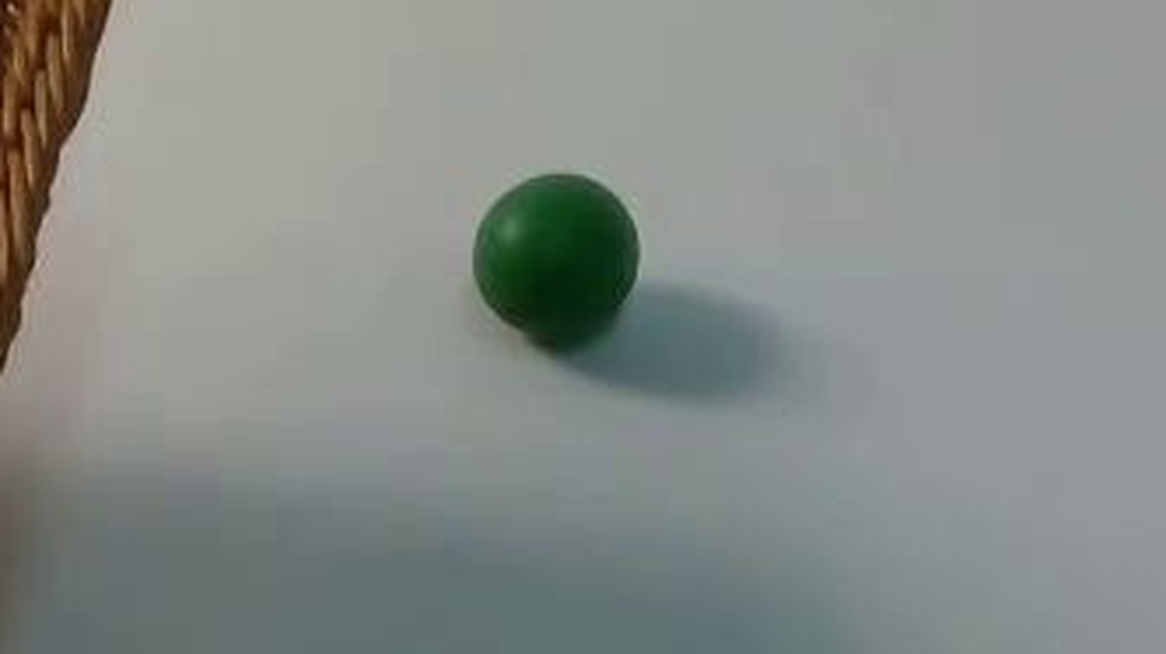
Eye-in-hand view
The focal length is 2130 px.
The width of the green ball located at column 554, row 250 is 4.1 cm.
